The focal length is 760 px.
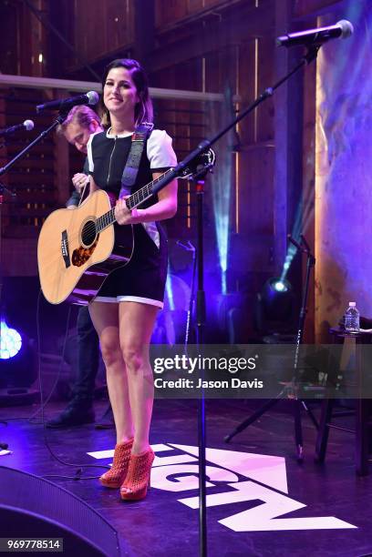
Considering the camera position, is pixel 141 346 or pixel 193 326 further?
pixel 193 326

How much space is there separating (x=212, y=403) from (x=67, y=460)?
73.1 inches

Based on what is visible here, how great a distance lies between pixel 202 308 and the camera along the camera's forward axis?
7.90 ft

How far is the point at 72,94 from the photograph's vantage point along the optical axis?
850cm

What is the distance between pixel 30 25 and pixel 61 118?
23.3 feet

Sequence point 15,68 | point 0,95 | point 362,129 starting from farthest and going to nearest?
point 15,68 > point 0,95 > point 362,129

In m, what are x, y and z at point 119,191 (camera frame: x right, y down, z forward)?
(-0.28, -0.37, 3.21)

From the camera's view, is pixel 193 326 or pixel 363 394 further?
pixel 193 326

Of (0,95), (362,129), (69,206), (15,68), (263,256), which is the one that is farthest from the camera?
(15,68)

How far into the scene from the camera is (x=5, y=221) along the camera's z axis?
7656mm

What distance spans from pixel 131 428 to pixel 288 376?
2.33m

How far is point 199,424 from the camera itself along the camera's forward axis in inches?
93.7

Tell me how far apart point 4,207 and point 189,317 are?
2.70m

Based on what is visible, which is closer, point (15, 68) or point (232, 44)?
point (232, 44)

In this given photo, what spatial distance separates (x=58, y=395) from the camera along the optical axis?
5805mm

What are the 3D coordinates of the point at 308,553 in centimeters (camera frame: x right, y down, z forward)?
(43, 97, 268)

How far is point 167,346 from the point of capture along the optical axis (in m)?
6.41

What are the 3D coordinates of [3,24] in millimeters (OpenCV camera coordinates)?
(-2522, -3515, 10492)

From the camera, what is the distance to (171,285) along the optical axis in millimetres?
6703

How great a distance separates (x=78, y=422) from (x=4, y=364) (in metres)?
1.15

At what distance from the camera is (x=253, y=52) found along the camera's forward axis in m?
7.16

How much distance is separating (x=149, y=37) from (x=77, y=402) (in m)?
4.84

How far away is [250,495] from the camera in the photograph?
3350 millimetres
